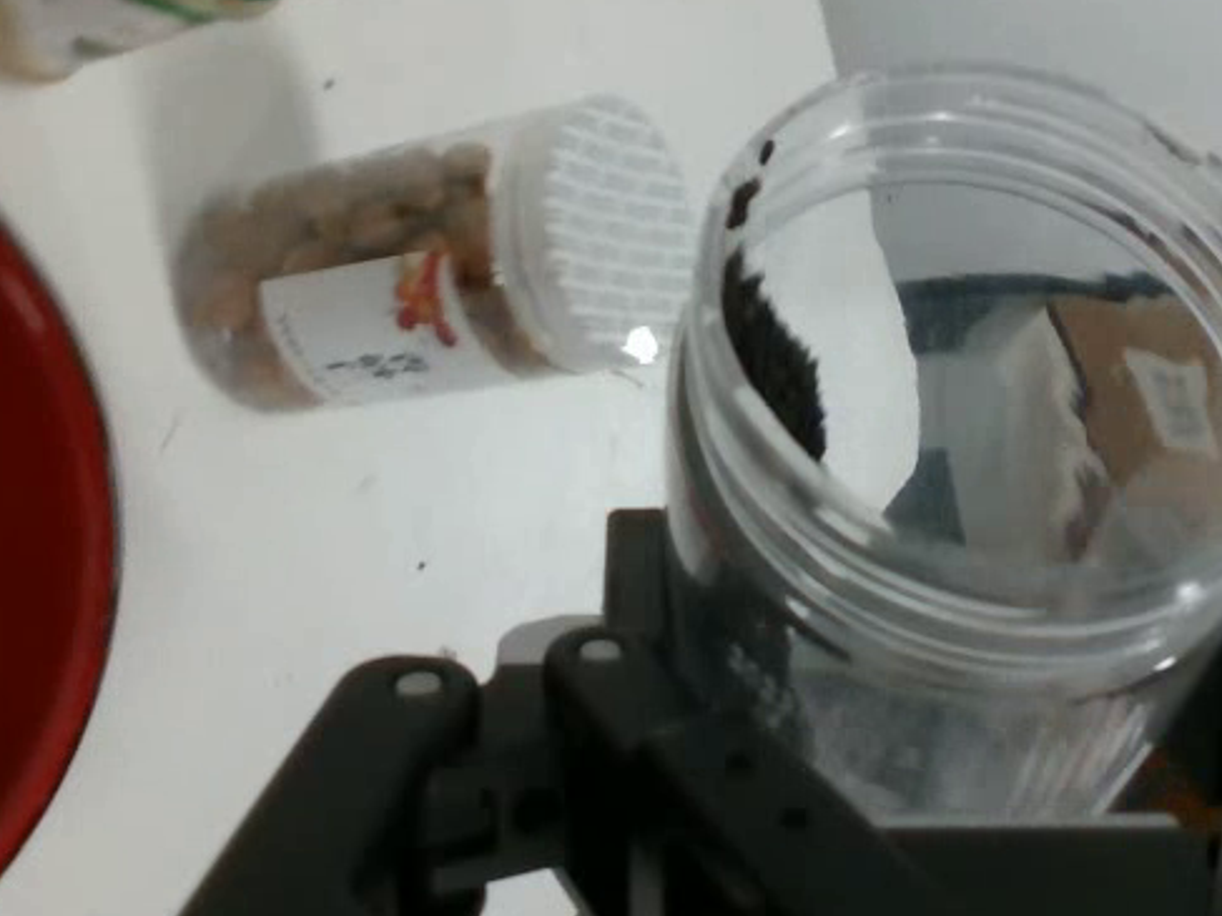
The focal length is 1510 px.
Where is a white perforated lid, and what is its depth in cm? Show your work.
Position in the image: (598, 237)
Opposite edges: (565, 109), (622, 364)
Apparent size = sqrt((622 - 565)**2 + (364 - 109)**2) = 261 px
True size ~ 5.9 cm
Depth = focal length * true size / apparent size = 1510 * 5.9 / 261 = 34.1 cm
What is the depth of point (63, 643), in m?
0.287
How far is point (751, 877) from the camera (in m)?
0.102
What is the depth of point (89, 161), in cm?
37.1
